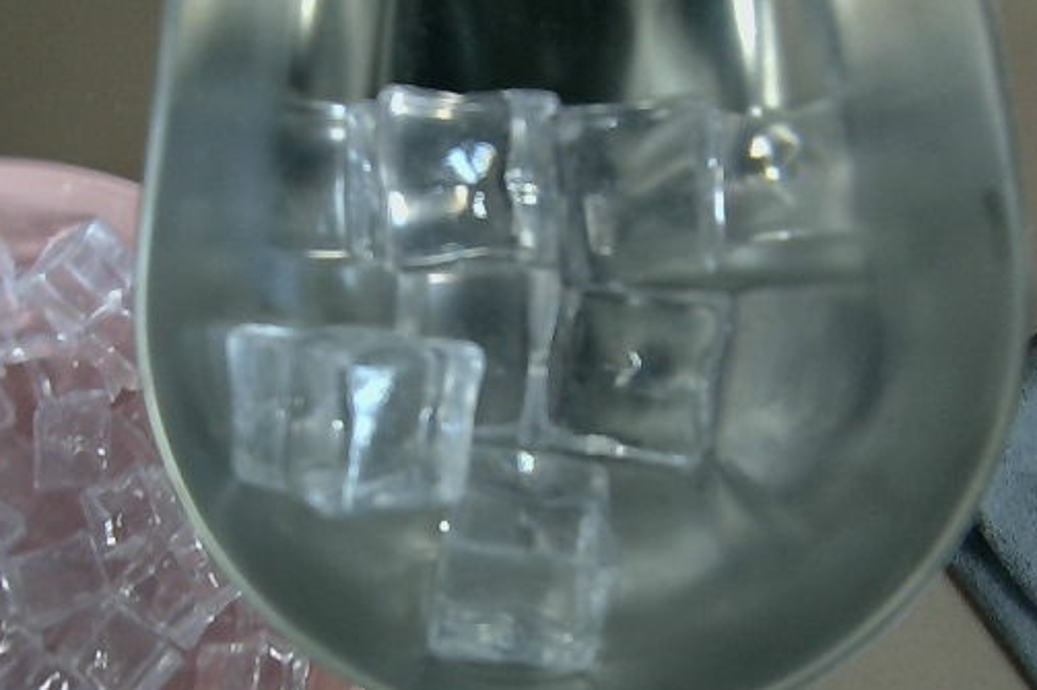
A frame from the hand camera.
Grasp planning: width of the ice at <353, 419>, in inches? Digits only.
Answer:
1.2
